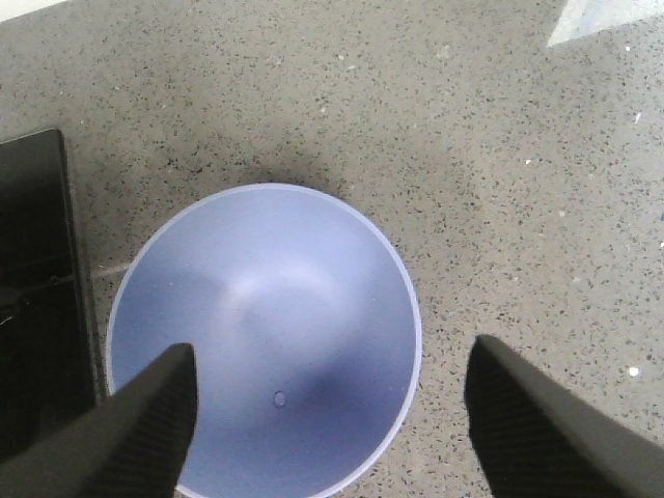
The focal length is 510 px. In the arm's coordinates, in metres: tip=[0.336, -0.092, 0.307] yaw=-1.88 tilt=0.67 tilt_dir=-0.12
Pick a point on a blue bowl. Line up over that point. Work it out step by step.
Blue bowl: at (288, 295)
Spot straight below the gripper: (382, 383)
Offset right in the image ≈ -0.055 m
Offset up in the image ≈ 0.054 m
Image right, in the arm's axes = (cos(yaw), sin(yaw)) = (cos(-1.88), sin(-1.88)) = (-0.304, -0.953)
Image up, in the arm's axes = (-sin(yaw), cos(yaw)) = (0.953, -0.304)
Move = offset right × image right + offset up × image up = -0.055 × (-0.304, -0.953) + 0.054 × (0.953, -0.304) = (0.068, 0.036) m
New position = tip + move = (0.336, -0.092) + (0.068, 0.036) = (0.404, -0.056) m
Distance to move = √(0.068² + 0.036²) = 0.077 m
Lined up before the move (within 0.02 m)? 0.077 ≥ 0.02, so no
